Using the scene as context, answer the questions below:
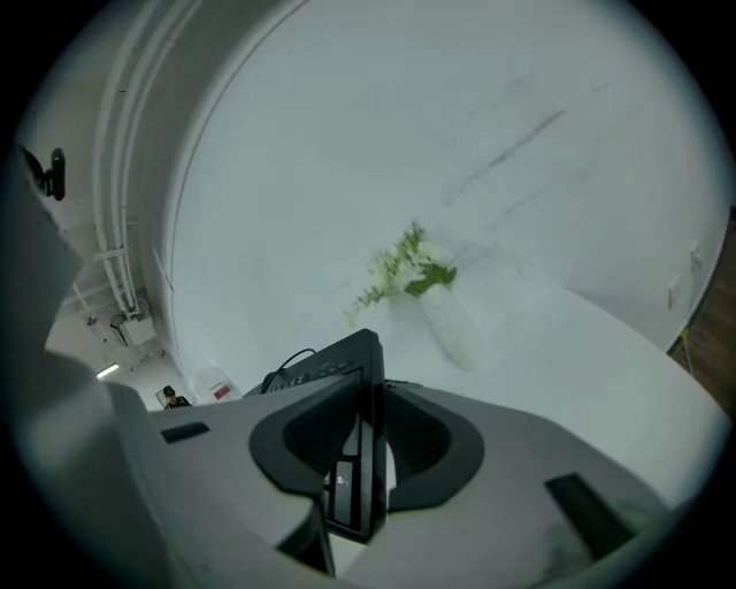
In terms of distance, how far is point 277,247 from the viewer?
0.508 meters

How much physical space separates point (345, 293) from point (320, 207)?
9.46 inches

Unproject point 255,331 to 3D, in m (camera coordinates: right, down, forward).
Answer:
(-0.506, 0.178, 0.696)

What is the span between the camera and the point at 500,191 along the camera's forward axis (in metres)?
0.276

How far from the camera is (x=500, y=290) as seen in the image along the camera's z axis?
0.330 m

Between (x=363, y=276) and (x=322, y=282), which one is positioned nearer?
(x=363, y=276)

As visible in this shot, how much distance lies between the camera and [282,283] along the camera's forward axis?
0.545 meters

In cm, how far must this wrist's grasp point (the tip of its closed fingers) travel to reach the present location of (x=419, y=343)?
36.2

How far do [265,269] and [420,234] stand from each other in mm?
522

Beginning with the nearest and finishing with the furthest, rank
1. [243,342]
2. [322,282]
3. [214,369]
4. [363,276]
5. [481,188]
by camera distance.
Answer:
1. [481,188]
2. [363,276]
3. [322,282]
4. [243,342]
5. [214,369]

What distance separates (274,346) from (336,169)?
694 millimetres

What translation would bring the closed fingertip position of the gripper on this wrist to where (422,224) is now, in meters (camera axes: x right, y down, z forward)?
(0.125, -0.199, 0.247)

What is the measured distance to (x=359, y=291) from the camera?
0.452 m

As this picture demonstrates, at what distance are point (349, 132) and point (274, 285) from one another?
1.691 feet

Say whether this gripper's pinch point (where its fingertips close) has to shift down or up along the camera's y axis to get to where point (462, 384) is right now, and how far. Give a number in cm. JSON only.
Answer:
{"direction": "down", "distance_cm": 15.2}

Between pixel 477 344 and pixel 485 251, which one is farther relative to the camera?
pixel 485 251

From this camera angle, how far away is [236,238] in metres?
0.572

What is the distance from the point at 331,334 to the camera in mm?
528

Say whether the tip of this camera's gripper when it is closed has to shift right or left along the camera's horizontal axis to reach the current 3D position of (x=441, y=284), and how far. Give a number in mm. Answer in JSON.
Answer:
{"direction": "right", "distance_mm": 136}

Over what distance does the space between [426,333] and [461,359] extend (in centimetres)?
12.0

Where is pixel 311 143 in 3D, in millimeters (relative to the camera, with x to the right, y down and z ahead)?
(-154, -404, 372)

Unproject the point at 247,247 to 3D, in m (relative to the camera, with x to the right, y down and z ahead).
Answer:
(-0.445, -0.165, 0.560)

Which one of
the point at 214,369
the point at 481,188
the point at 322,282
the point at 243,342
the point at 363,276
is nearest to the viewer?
the point at 481,188

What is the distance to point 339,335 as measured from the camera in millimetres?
517

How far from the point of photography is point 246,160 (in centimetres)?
45.3

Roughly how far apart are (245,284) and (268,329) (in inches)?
8.19

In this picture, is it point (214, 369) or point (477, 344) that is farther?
point (214, 369)
